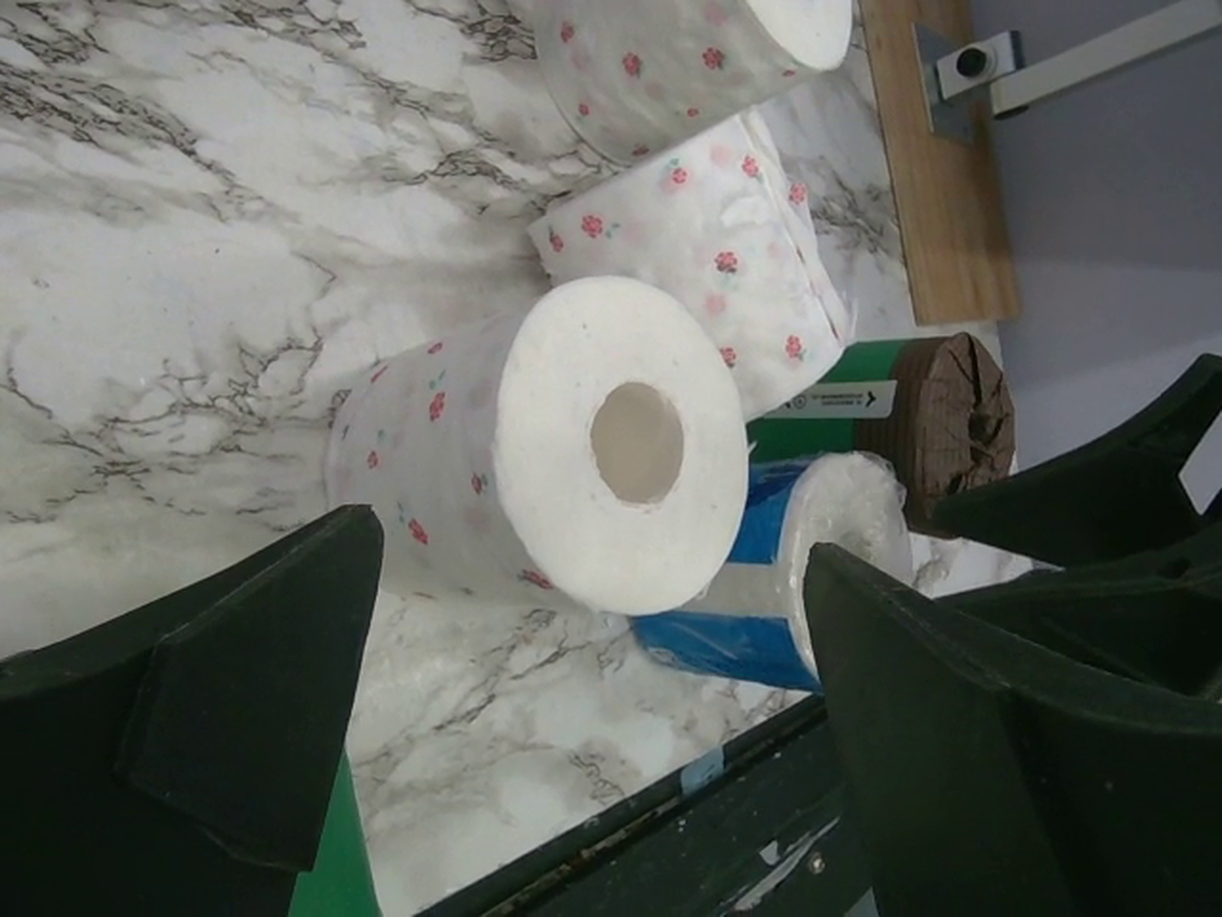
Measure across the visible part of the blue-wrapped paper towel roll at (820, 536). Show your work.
Real size ≈ 12.7 cm
Opposite edges: (714, 672), (881, 461)
Apparent size = sqrt((881 - 714)^2 + (672 - 461)^2) = 269 px
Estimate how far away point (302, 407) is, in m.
0.28
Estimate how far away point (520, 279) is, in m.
0.35
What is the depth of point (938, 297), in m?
0.66
